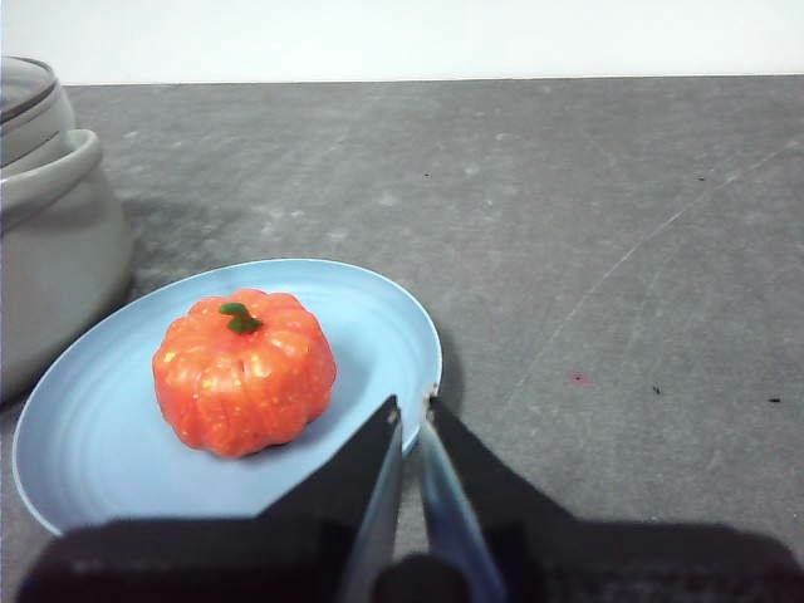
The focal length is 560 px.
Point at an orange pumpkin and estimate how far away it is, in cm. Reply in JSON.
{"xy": [244, 367], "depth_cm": 23.6}
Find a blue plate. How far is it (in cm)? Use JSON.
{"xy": [98, 457], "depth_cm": 26.6}
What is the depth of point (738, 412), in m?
0.266
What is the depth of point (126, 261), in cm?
34.8
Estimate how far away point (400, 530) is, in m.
0.231
